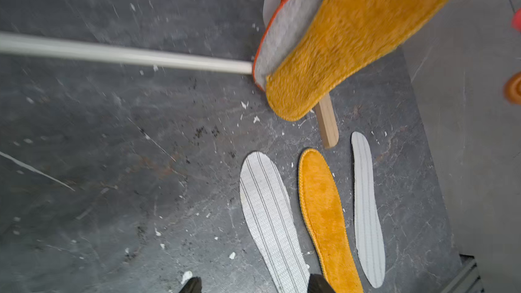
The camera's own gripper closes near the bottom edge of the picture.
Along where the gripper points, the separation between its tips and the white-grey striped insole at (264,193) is 0.166 m.
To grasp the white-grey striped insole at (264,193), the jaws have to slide right.
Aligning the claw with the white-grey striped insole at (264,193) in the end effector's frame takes 0.010 m right and 0.053 m down.
